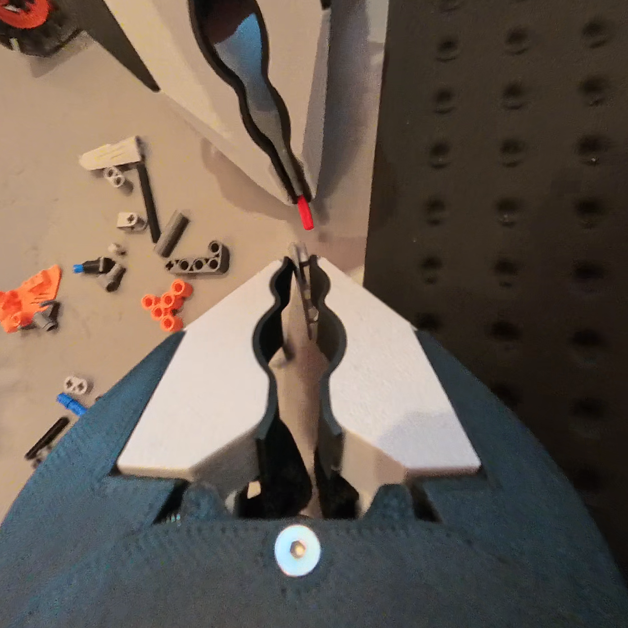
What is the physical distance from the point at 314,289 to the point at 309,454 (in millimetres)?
75

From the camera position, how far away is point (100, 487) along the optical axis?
0.198 feet

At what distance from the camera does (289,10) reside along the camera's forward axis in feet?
0.347

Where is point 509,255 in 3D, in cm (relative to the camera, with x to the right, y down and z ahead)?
(6.6, -2.0, 12.5)

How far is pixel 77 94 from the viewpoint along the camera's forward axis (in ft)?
0.701

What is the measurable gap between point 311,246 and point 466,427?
11.2 cm

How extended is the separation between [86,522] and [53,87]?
0.899 ft

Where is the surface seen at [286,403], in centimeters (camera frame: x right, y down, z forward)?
(-1.3, 3.9, 16.1)

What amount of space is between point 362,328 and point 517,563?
0.055m

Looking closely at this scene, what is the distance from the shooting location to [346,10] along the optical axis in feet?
0.565

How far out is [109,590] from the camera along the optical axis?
0.046m

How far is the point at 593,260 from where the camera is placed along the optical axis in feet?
0.390

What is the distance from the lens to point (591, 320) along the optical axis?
0.385 ft

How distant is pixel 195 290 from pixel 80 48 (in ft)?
0.599

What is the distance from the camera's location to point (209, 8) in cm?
13.3

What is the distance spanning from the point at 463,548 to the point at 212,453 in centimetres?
4.2

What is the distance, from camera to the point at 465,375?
0.084 m

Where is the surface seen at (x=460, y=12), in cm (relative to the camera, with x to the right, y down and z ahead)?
(5.6, -11.6, 13.7)
